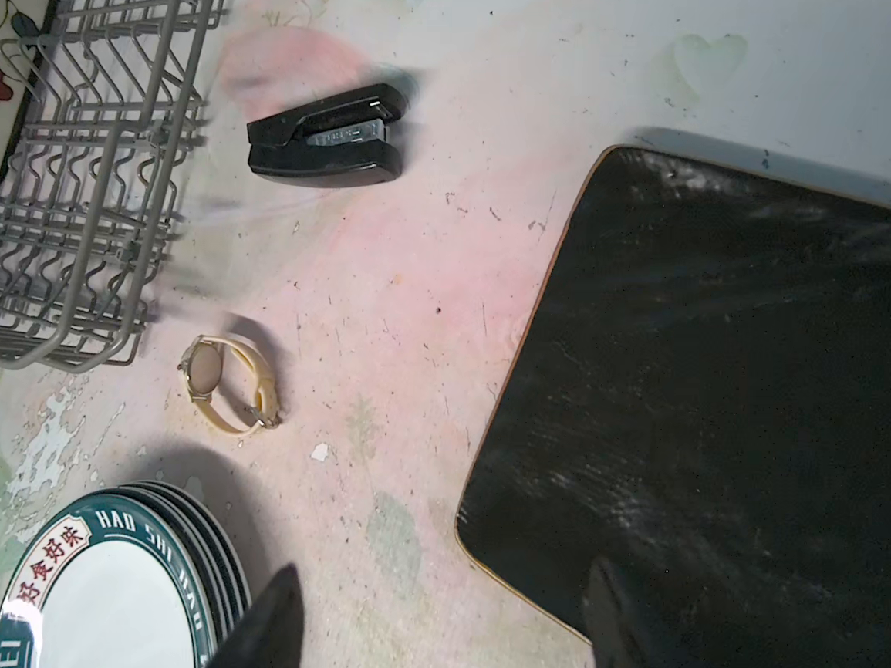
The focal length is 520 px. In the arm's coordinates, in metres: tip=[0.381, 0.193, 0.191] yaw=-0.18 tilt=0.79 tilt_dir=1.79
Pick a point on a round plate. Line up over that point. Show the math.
Round plate: pixel (106, 630)
Where the gripper would land: (565, 493)
Offset right in the image: about -0.276 m
Offset up in the image: about -0.086 m
Image right, in the arm's axes = (cos(yaw), sin(yaw)) = (cos(-0.18), sin(-0.18)) = (0.984, -0.179)
Image up, in the arm's axes = (-sin(yaw), cos(yaw)) = (0.179, 0.984)
Move = offset right * image right + offset up * image up = -0.276 * (0.984, -0.179) + (-0.086) * (0.179, 0.984) = (-0.287, -0.035) m
New position = tip + move = (0.381, 0.193) + (-0.287, -0.035) = (0.094, 0.158) m
Length of the move = sqrt((-0.287)^2 + (-0.035)^2) = 0.289 m
Lined up to begin with (within 0.02 m)? 0.289 >= 0.02, so no
